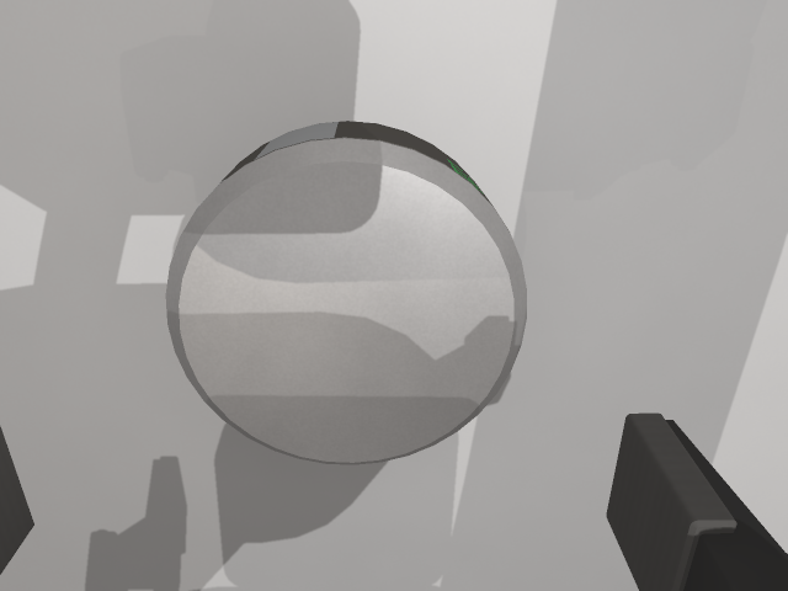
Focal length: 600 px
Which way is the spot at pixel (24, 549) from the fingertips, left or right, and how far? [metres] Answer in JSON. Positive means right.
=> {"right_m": -0.11}
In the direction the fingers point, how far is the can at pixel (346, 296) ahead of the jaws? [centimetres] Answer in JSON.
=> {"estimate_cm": 5}
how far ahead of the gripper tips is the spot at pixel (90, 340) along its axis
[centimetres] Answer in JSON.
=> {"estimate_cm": 8}
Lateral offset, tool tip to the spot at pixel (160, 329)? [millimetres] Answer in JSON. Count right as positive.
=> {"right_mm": -55}
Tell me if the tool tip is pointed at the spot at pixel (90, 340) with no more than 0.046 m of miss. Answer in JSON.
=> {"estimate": false}
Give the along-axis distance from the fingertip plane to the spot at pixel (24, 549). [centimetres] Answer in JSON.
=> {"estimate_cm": 8}
